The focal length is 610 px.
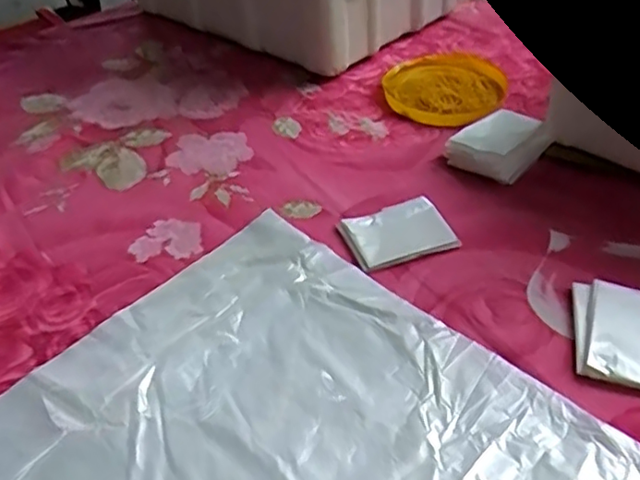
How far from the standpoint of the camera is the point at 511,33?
75.2cm

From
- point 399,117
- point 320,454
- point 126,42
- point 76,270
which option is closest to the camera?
point 320,454

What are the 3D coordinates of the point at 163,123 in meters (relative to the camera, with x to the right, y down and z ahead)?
(-0.168, -0.126, 0.658)

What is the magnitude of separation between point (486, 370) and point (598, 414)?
0.232 ft

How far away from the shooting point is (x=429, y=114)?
2.064 ft

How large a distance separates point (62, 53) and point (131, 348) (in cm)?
52.9

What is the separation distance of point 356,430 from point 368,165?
284 millimetres

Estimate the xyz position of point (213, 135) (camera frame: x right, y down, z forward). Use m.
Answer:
(-0.109, -0.107, 0.626)

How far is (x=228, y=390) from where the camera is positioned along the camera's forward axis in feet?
1.320

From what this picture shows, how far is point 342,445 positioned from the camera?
0.374 meters

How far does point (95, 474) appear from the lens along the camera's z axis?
0.369m

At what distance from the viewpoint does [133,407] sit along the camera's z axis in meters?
0.399

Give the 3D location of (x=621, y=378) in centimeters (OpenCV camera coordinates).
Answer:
(19.2, 8.9, 39.0)

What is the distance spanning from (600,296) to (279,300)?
23.3 centimetres

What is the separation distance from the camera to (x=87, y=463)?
376mm

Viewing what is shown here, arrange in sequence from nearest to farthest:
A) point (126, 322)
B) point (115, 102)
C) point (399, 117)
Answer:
point (126, 322) → point (399, 117) → point (115, 102)

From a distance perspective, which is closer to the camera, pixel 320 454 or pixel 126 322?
pixel 320 454

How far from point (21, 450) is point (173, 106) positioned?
1.309 feet

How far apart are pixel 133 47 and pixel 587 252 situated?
1.987 feet

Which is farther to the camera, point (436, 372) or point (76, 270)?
point (76, 270)

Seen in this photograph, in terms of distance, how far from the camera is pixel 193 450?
1.243 ft

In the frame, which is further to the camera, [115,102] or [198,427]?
[115,102]

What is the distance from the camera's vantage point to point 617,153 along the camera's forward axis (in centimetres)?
56.5
